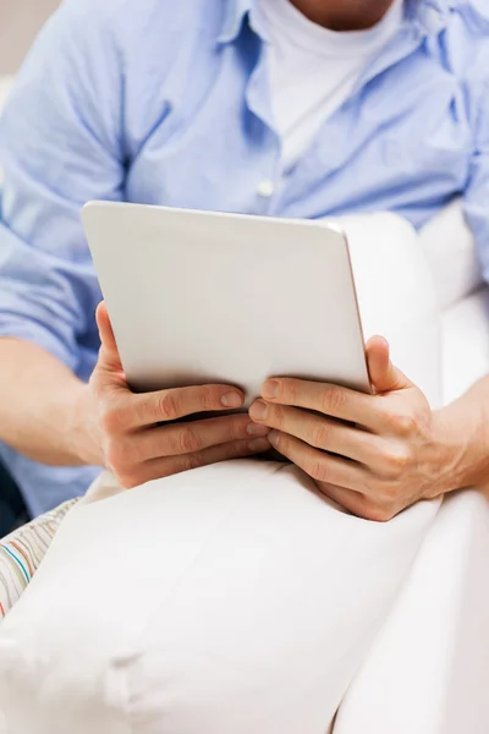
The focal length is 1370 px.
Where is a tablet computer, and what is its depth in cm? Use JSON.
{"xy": [226, 297], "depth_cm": 119.6}
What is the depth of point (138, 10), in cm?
158.6
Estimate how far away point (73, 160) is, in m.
1.594
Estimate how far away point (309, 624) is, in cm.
114.6
